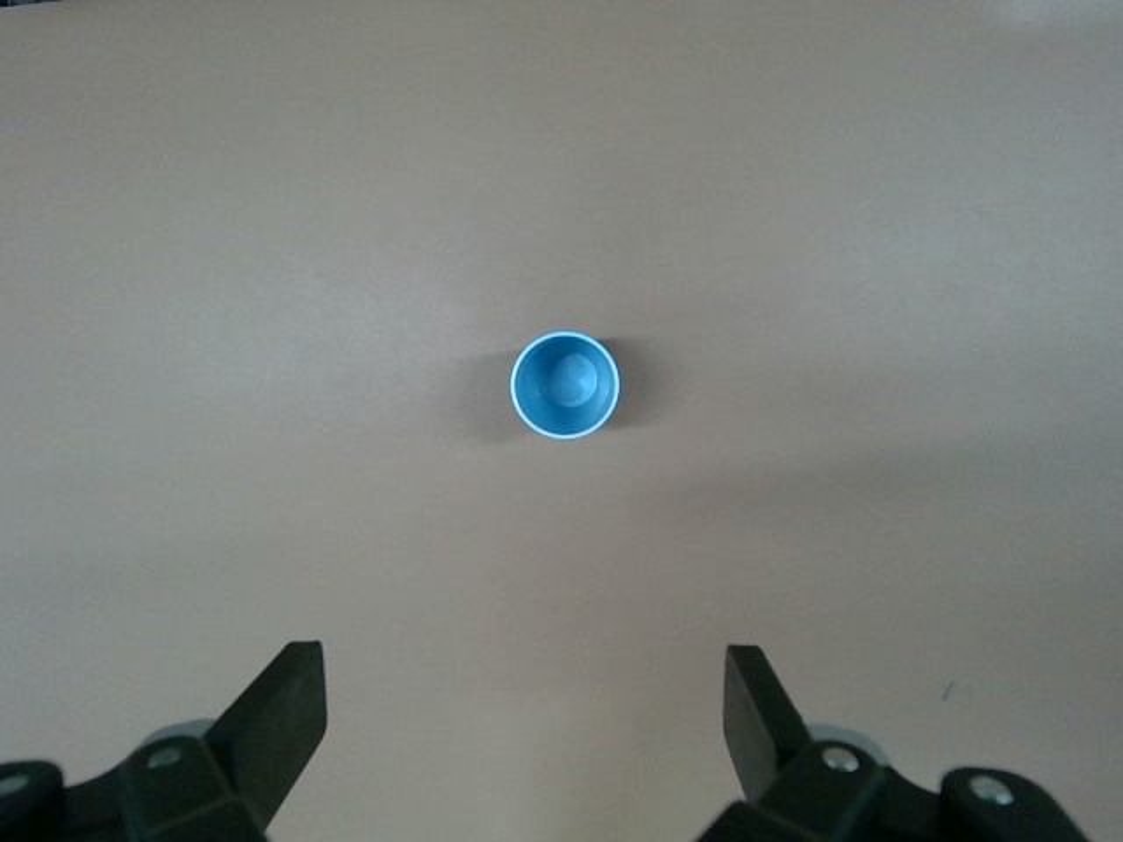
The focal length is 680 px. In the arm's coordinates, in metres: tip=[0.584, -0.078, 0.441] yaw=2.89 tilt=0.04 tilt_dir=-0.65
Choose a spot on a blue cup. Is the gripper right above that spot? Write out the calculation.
Blue cup: at (564, 378)
Spot straight below the gripper: (573, 463)
Error right in the image ≈ -0.006 m
Error up in the image ≈ 0.074 m
Image right, in the arm's axes = (cos(yaw), sin(yaw)) = (cos(2.89), sin(2.89)) = (-0.969, 0.249)
Image up, in the arm's axes = (-sin(yaw), cos(yaw)) = (-0.249, -0.969)
Move = error right · image right + error up · image up = -0.006 · (-0.969, 0.249) + 0.074 · (-0.249, -0.969) = (-0.013, -0.073) m
New position = tip + move = (0.584, -0.078) + (-0.013, -0.073) = (0.571, -0.151) m
Length of the move = √((-0.013)² + (-0.073)²) = 0.074 m
Lined up (within 0.02 m)? 0.074 ≥ 0.02, so no
